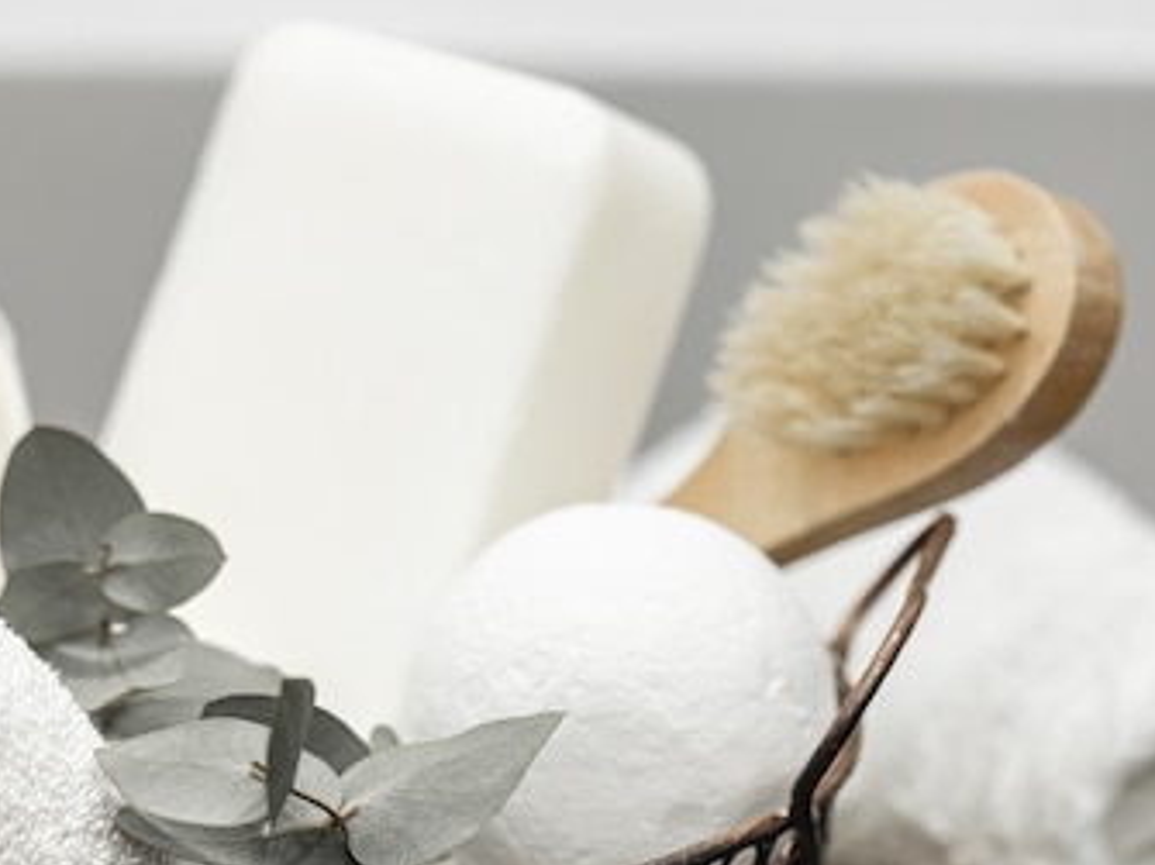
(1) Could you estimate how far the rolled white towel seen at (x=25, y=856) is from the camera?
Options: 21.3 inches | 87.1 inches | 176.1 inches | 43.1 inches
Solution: 21.3 inches
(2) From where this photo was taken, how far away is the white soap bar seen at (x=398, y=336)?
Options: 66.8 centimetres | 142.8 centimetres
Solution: 66.8 centimetres
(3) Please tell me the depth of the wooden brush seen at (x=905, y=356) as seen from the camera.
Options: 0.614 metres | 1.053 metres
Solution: 0.614 metres
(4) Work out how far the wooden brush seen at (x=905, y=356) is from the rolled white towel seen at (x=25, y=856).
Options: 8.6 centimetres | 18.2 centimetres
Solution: 18.2 centimetres
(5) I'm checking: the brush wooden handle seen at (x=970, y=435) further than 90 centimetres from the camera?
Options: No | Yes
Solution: No
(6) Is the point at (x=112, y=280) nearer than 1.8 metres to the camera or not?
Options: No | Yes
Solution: Yes
